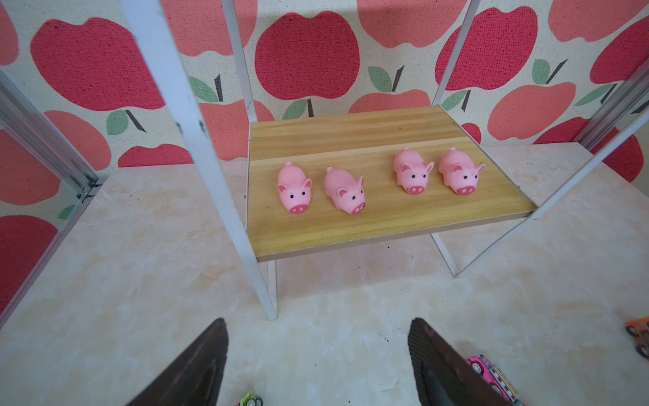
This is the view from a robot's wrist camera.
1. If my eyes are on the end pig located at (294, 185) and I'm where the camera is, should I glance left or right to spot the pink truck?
right
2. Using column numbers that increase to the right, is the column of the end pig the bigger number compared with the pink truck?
no
